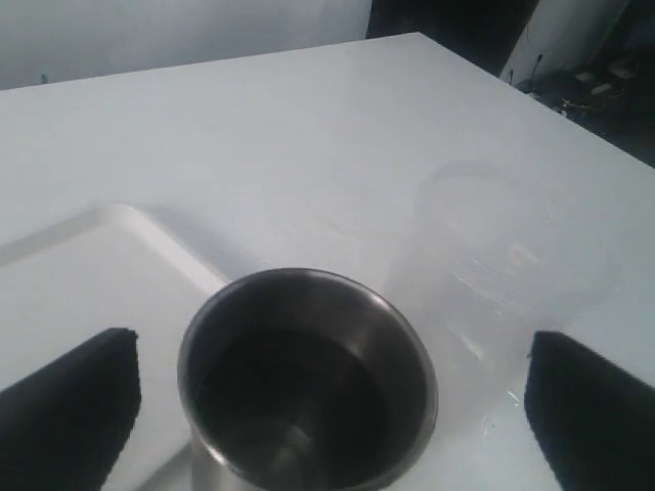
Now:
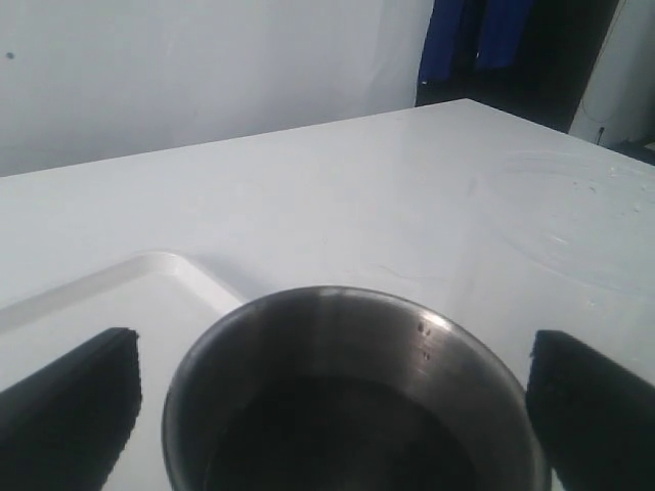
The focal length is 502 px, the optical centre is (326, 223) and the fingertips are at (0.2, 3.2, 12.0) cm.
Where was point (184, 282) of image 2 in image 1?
[141, 236]
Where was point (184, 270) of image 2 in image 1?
[140, 223]
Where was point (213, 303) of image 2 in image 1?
[170, 258]
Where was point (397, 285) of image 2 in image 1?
[343, 243]
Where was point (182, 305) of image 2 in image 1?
[140, 259]
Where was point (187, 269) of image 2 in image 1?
[143, 223]
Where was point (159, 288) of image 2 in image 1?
[116, 241]
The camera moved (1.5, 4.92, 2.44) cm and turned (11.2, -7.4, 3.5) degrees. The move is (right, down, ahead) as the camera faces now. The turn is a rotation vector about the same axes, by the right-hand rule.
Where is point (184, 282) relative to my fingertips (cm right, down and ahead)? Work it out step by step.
In image 1: (141, 236)
Lens distortion: small
Without the rotation = (141, 236) rotated by (-11.2, 7.4, -3.5) degrees = (212, 343)
Disparity in y = 343 - 282 = 61 px
Pixels from centre = 343 - 223 = 120 px
Depth = (focal length * move down - pixels from centre * move ahead) / disparity = (502 * 4.92 - 120 * 2.44) / 61 = (2469.84 - 292.8) / 61 = 2177.04 / 61 = 35.7 cm
Right of the camera = (x - centre x) * depth / focal length = (184 - 326) * 35.7 / 502 = -10.1 cm
Down from the camera = (y - centre y) * depth / focal length = (282 - 223) * 35.7 / 502 = 4.2 cm
From the fingertips = (right, down, depth) - fingertips = (-10.1, 4.2, 35.7) - (0.2, 3.2, 12.0) = (-10.3, 1.0, 23.7) cm
If I closed now, would that point be between the fingertips? no
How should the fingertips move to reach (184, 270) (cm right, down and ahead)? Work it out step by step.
In image 1: (140, 223)
Lens distortion: small
Without the rotation = (140, 223) rotated by (-11.2, 7.4, -3.5) degrees = (211, 330)
Disparity in y = 330 - 270 = 60 px
Pixels from centre = 330 - 223 = 107 px
Depth = (focal length * move down - pixels from centre * move ahead) / disparity = (502 * 4.92 - 107 * 2.44) / 60 = (2469.84 - 261.08) / 60 = 2208.76 / 60 = 36.8 cm
Right of the camera = (x - centre x) * depth / focal length = (184 - 326) * 36.8 / 502 = -10.4 cm
Down from the camera = (y - centre y) * depth / focal length = (270 - 223) * 36.8 / 502 = 3.4 cm
From the fingertips = (right, down, depth) - fingertips = (-10.4, 3.4, 36.8) - (0.2, 3.2, 12.0) = (-10.6, 0.2, 24.8) cm
If I closed now, would that point be between the fingertips? no
